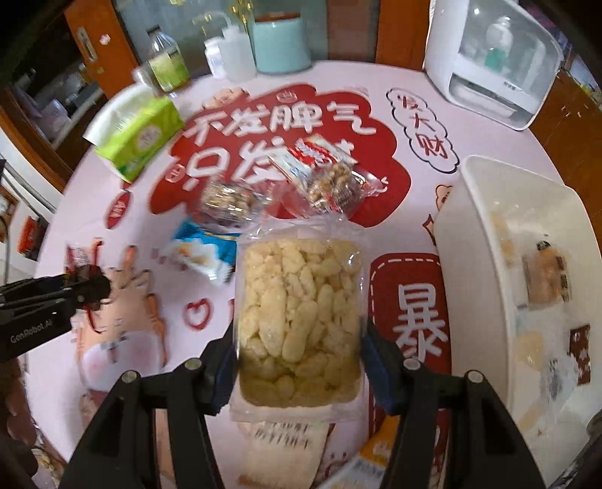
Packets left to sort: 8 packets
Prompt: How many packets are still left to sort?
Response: 8 packets

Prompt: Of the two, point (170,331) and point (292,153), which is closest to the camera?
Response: point (170,331)

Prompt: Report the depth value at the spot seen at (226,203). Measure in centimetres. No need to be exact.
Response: approx. 19 cm

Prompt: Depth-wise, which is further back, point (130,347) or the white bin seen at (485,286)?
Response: point (130,347)

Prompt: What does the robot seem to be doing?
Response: It seems to be picking up snack packets from the table, perhaps to put them in the white bin.

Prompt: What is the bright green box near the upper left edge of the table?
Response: A tissue box

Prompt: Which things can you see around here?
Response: Snack packets, a white bin, a tissue box, bottles, a robot arm, a patterned tablecloth

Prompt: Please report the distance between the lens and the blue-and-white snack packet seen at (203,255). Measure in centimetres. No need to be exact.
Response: approx. 19 cm

